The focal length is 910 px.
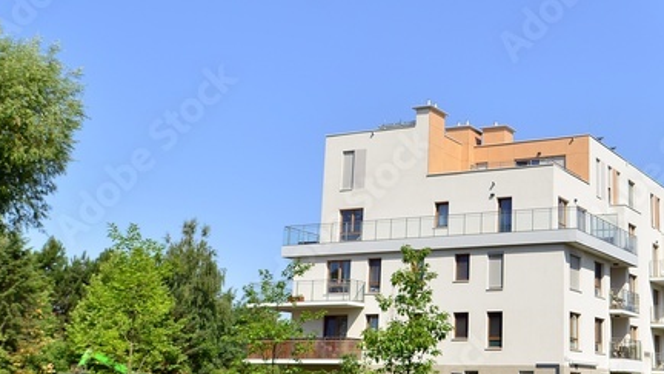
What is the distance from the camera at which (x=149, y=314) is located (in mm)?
18567

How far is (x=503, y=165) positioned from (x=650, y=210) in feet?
38.3

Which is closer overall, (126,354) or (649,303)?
(126,354)

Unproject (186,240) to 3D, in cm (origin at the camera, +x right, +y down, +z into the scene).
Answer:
(-943, 353, 6404)

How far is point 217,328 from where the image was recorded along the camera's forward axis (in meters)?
62.3

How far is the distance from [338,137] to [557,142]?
11537 millimetres

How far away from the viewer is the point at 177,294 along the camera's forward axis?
59.7m

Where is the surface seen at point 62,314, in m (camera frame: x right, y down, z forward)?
(-16.32, 7.80, 60.82)

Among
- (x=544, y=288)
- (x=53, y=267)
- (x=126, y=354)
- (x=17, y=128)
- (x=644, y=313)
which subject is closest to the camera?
(x=126, y=354)

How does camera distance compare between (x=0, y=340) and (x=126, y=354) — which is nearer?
(x=126, y=354)

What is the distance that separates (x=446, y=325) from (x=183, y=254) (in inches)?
1709

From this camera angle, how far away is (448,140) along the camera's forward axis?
157 feet

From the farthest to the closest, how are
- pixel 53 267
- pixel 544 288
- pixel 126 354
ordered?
pixel 53 267, pixel 544 288, pixel 126 354

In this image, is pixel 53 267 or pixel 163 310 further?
pixel 53 267

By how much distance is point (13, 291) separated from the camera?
51.5 metres

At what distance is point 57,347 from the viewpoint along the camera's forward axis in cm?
5046

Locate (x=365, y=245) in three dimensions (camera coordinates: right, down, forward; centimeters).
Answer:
(174, 286, 4564)

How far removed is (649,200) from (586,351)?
14516mm

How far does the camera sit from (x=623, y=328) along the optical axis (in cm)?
4660

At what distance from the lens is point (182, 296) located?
197 ft

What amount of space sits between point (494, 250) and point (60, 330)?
2659 centimetres

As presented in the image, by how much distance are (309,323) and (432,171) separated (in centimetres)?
980

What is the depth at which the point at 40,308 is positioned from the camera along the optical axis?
52.1 metres
